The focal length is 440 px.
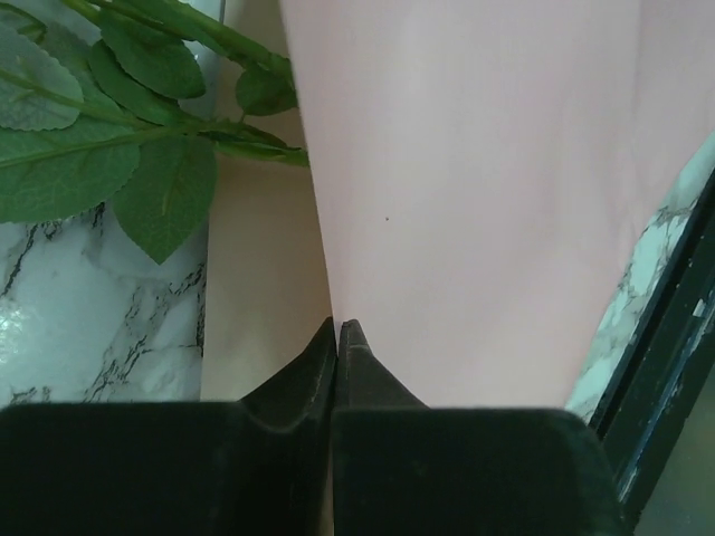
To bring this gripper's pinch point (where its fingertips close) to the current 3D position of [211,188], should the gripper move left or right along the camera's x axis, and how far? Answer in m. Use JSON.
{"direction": "left", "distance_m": 0.040}

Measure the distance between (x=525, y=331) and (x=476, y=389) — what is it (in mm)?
48

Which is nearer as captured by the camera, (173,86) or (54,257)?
(173,86)

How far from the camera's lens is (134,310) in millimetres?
162

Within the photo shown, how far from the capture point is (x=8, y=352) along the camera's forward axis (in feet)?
0.478

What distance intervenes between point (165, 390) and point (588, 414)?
31.1cm

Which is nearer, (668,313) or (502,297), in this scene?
(502,297)

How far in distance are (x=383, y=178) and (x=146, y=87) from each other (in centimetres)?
10.0

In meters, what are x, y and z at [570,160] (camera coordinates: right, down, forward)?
(0.124, -0.067, 0.256)

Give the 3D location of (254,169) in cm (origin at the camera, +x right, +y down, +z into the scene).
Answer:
(-4.1, -4.0, 16.8)

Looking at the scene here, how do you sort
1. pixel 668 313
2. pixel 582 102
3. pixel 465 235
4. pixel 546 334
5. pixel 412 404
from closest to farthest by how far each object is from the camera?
pixel 412 404
pixel 465 235
pixel 582 102
pixel 546 334
pixel 668 313

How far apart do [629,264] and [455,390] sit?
0.176 metres

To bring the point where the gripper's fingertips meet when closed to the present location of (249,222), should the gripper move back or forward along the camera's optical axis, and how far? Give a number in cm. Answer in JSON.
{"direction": "forward", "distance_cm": 2.5}

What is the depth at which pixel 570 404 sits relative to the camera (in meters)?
0.323

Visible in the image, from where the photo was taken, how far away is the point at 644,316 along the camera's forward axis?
350mm

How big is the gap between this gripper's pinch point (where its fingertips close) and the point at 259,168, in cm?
7.0

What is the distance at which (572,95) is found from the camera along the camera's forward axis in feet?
0.798

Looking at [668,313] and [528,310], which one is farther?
[668,313]

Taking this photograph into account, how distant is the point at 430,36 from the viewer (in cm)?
18.6

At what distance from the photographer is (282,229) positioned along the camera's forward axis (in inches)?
7.10

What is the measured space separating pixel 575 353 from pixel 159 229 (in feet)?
0.931

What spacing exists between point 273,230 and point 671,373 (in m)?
0.403

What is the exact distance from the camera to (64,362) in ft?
0.507

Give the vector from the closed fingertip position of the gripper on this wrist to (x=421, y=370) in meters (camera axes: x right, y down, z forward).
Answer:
(0.039, 0.033, 0.084)

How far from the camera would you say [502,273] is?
0.814ft

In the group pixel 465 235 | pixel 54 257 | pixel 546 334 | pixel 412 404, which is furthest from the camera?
pixel 546 334

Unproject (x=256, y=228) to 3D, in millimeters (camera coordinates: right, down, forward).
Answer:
(-42, -18, 176)
